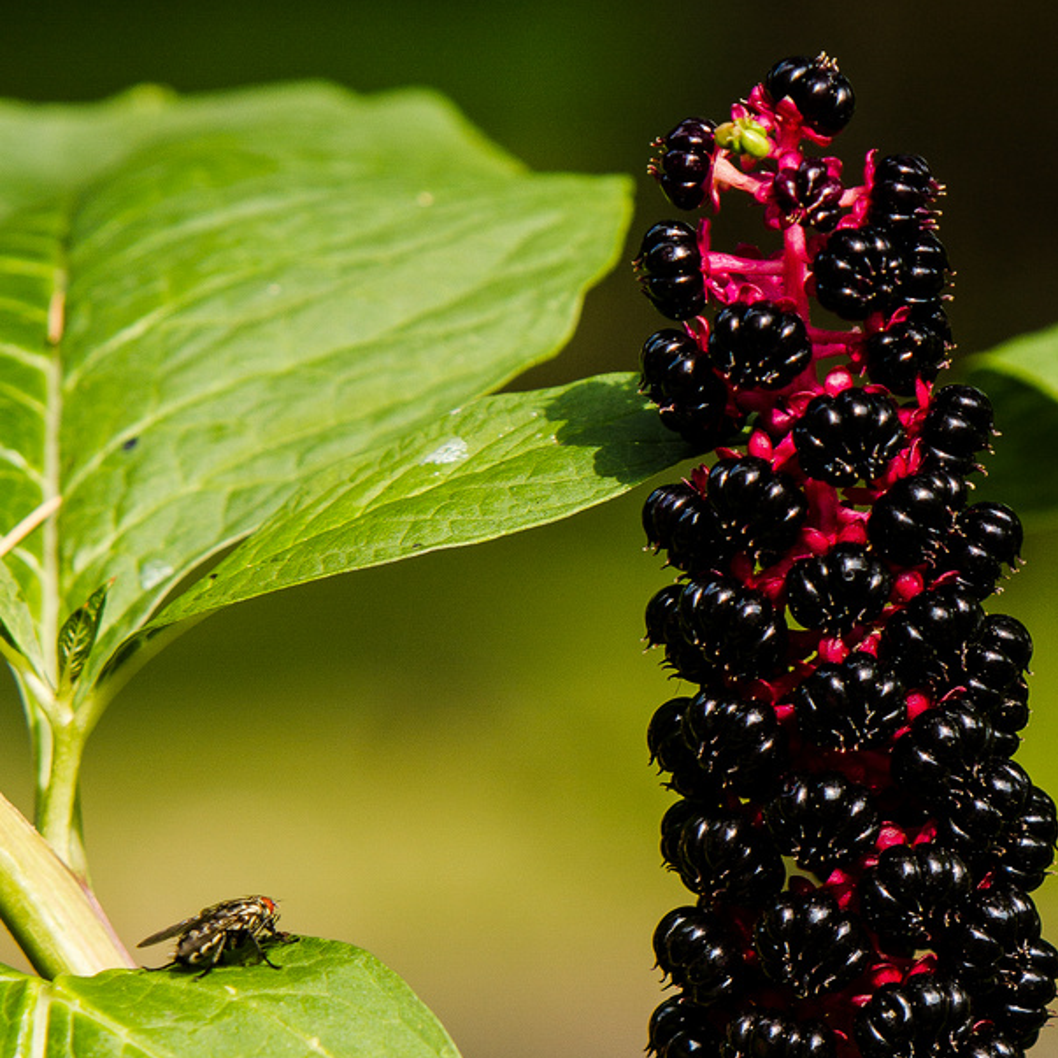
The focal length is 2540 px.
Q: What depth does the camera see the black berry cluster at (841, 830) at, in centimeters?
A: 15.3 centimeters
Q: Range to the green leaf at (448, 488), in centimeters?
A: 16.4 centimeters
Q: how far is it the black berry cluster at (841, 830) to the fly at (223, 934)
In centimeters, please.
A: 4.0 centimeters
